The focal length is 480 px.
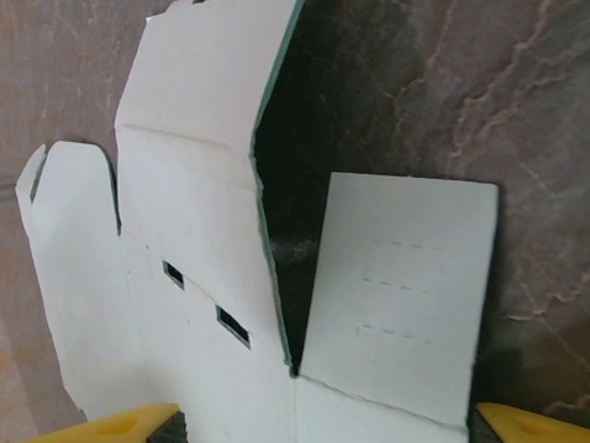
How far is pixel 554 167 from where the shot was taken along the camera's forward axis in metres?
0.07

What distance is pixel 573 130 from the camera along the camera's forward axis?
7.2 cm

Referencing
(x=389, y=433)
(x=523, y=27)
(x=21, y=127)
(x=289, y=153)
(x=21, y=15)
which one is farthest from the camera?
(x=21, y=127)

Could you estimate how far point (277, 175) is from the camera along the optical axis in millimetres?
132

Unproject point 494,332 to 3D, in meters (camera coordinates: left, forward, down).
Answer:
(-0.038, 0.088, 0.021)

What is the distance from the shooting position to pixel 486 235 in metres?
0.08

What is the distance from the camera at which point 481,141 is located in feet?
0.27

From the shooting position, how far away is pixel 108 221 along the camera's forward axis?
23.6cm

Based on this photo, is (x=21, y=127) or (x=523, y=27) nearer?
(x=523, y=27)

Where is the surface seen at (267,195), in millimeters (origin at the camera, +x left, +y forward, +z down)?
(8, 137, -7)

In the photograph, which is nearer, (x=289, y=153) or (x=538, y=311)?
(x=538, y=311)

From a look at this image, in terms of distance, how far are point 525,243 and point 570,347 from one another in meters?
0.02

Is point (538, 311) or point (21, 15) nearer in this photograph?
point (538, 311)

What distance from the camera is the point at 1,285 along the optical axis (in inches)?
24.47

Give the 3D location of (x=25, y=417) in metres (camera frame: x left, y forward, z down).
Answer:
(0.403, 0.728, 0.294)

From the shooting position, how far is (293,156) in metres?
0.12

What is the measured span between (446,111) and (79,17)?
0.20 metres

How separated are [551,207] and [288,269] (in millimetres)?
76

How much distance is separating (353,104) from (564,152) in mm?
46

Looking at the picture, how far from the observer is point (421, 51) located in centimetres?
9.0

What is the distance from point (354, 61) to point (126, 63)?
0.12m

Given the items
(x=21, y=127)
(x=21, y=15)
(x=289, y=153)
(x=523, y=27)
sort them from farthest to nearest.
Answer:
1. (x=21, y=127)
2. (x=21, y=15)
3. (x=289, y=153)
4. (x=523, y=27)
